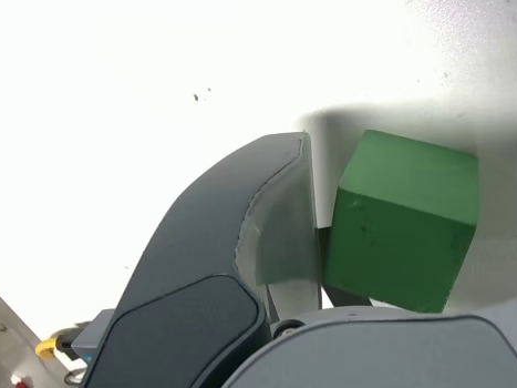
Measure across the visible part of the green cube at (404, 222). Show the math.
Physical size ≈ 3.9 cm
Opposite edges: (334, 206), (472, 239)
Size in pixels = √((472 - 334)² + (239 - 206)²) = 142 px
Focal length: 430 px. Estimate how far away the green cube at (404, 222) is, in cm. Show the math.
Distance = focal length · physical size / size in pixels = 430 · 3.9 / 142 = 11.8 cm
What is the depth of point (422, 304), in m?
0.135
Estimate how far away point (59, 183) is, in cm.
23.2
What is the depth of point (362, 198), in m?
0.122
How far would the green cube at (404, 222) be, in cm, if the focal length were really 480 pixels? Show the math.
Distance = focal length · physical size / size in pixels = 480 · 3.9 / 142 = 13.2 cm
